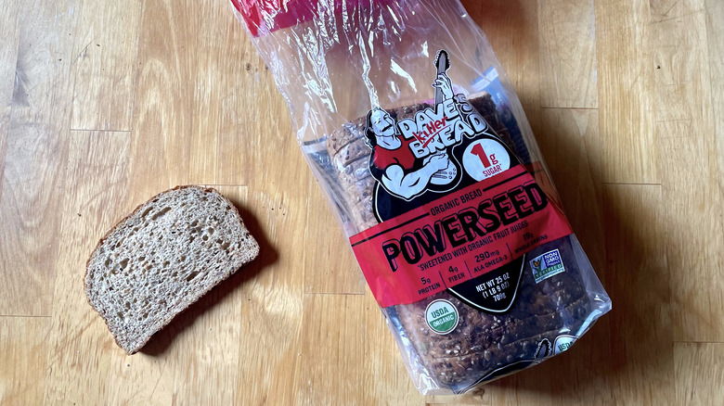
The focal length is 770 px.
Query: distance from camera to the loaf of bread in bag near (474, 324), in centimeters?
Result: 50.7
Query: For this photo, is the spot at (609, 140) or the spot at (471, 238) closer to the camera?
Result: spot at (471, 238)
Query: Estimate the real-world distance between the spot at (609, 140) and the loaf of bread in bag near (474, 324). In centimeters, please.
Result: 19.6
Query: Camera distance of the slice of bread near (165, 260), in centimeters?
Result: 58.5
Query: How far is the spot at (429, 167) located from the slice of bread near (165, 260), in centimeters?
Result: 21.6
